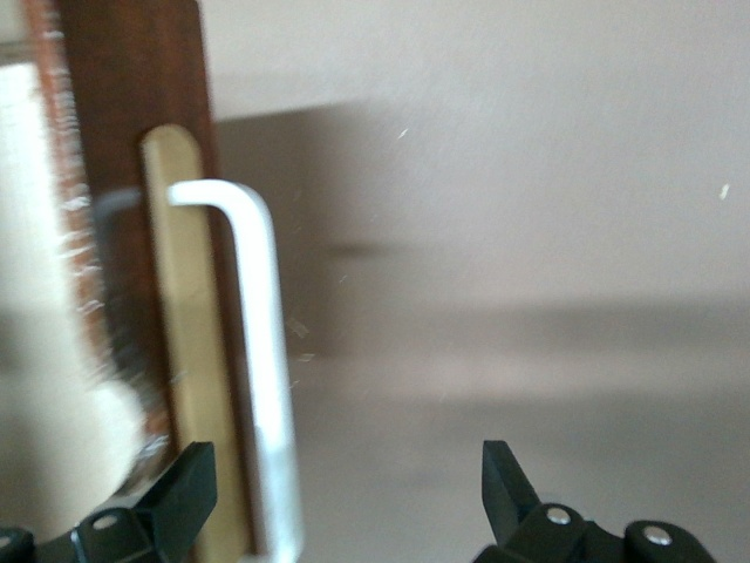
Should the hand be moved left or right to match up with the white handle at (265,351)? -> left
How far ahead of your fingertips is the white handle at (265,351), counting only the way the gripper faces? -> 0.7 cm
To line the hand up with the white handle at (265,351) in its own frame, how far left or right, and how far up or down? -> left: 3.2 cm, up: 3.8 cm
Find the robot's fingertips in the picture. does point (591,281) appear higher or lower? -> higher
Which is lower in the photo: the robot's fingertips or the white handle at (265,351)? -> the robot's fingertips
